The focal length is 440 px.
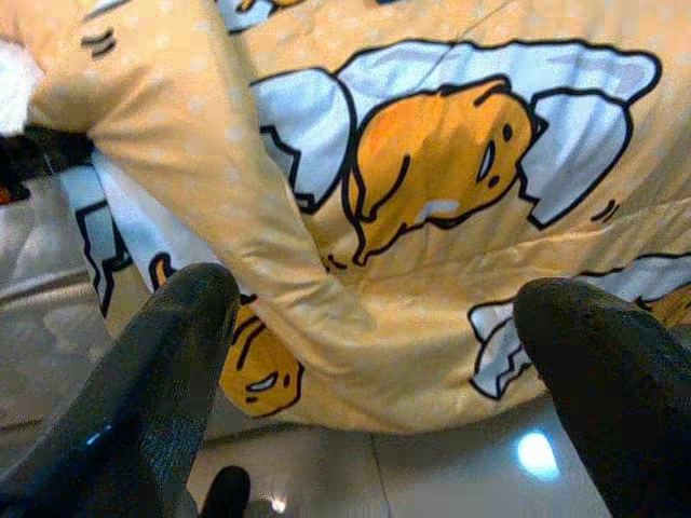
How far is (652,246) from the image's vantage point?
1.437 ft

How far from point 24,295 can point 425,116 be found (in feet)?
1.154

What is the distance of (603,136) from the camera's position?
339 mm

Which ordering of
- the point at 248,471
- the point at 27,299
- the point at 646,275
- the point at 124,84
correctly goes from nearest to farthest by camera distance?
the point at 124,84, the point at 27,299, the point at 646,275, the point at 248,471

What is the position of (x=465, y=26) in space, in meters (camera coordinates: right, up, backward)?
(0.095, 0.182, -0.346)

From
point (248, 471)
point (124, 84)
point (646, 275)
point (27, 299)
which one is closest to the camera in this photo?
point (124, 84)

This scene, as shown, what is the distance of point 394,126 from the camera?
32.4 cm

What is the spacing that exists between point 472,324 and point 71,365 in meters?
0.411

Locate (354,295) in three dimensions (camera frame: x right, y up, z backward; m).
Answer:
(0.008, -0.035, -0.397)

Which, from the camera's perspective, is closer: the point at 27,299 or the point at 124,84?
the point at 124,84

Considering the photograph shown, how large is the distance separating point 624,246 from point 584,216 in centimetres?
7.9

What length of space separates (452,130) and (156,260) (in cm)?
24.3

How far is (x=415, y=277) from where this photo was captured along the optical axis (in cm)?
40.2

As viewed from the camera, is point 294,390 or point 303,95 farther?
point 294,390

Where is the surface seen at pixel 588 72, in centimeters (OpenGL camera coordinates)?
(18.6, 14.0, -33.4)

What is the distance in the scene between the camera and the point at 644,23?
343mm

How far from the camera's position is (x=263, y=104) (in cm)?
32.5

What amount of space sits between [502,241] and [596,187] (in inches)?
3.36

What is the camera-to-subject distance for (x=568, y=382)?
0.085m

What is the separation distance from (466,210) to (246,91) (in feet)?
0.632

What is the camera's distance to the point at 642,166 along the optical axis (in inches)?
13.94

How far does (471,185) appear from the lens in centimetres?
34.5
